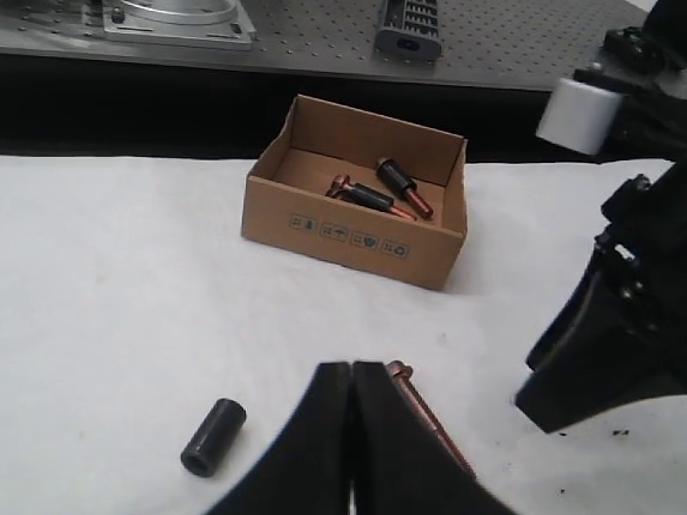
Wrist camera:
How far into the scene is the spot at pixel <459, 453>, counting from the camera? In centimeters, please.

31.3 centimeters

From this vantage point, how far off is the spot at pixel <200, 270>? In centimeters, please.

38.1 centimeters

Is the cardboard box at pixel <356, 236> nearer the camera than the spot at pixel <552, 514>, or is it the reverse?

the spot at pixel <552, 514>

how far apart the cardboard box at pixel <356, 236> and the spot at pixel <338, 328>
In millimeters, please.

66 millimeters

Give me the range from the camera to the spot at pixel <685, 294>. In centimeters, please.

21.1 centimeters

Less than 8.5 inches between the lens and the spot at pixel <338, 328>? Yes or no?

no

